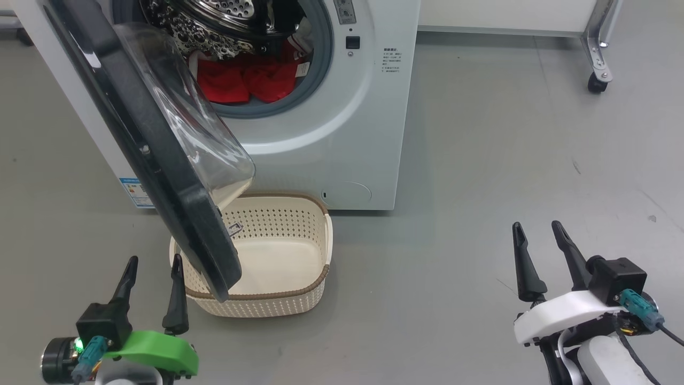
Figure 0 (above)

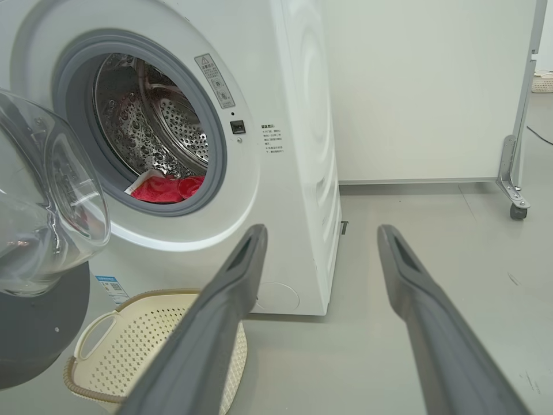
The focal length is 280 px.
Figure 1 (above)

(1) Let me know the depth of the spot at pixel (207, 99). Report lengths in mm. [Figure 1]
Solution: 436
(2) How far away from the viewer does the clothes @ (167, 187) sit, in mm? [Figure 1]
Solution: 611
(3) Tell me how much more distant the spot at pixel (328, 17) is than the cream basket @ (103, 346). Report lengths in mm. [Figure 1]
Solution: 220
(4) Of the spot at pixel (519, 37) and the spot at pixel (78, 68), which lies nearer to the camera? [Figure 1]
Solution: spot at pixel (78, 68)
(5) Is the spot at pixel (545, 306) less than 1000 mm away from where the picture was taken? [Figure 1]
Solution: Yes
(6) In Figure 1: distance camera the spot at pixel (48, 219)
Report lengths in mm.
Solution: 362
